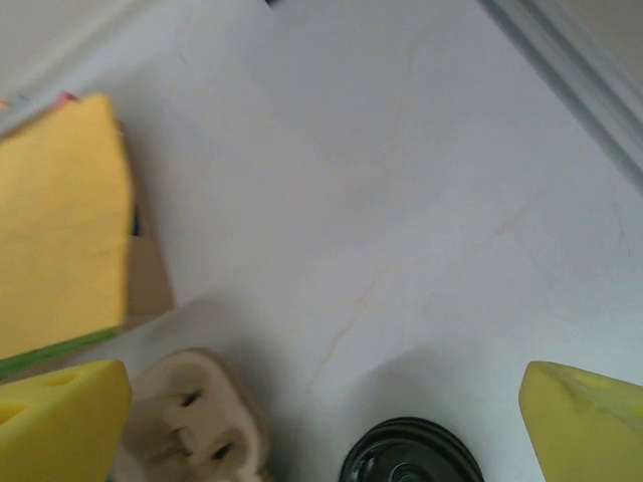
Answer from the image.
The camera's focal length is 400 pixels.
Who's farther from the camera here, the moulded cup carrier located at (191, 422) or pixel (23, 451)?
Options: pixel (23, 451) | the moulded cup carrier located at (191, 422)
the moulded cup carrier located at (191, 422)

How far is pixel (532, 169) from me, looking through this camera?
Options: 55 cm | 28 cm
28 cm

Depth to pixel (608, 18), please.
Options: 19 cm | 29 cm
29 cm

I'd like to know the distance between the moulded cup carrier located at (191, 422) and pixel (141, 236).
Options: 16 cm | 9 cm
16 cm

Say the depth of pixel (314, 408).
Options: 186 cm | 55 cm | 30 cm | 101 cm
30 cm

